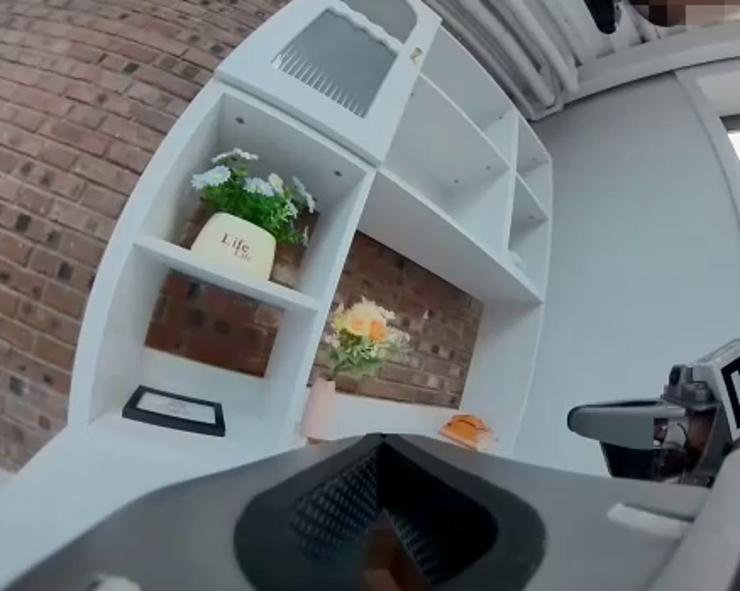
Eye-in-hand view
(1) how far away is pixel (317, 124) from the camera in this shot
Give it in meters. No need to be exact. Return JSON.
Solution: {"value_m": 0.35}
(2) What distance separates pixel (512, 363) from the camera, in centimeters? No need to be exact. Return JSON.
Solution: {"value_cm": 77}
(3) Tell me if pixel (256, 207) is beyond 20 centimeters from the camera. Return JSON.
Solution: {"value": true}
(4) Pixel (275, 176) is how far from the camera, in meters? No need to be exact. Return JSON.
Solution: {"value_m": 0.38}
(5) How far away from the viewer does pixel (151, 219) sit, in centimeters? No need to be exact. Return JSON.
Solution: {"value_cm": 27}
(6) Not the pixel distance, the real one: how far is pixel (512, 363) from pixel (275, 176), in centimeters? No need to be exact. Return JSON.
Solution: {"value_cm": 85}
